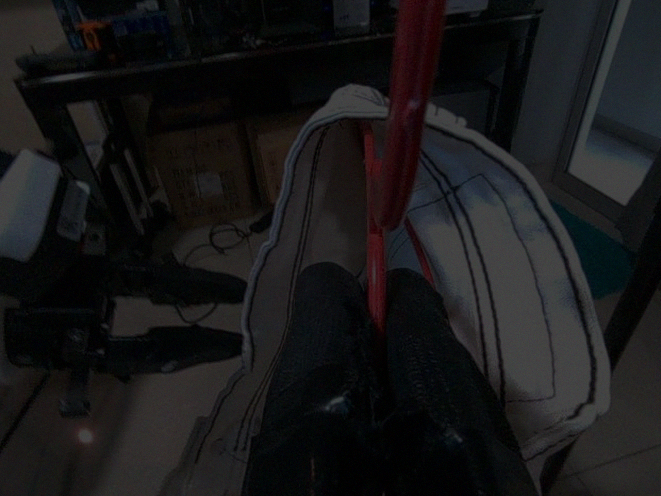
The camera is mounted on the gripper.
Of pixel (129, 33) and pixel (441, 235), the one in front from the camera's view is pixel (441, 235).
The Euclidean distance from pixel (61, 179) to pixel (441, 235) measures 149 mm.
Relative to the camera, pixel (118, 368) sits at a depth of 216 mm.
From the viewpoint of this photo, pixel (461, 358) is 66 mm away.
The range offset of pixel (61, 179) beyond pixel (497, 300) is 55 mm.
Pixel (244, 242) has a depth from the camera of 1360 mm.
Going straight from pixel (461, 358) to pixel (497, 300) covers 56 mm.
